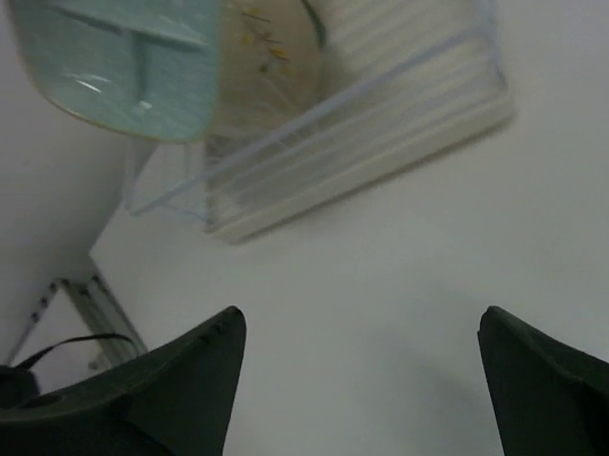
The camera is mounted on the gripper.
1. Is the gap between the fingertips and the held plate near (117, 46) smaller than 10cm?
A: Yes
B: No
B
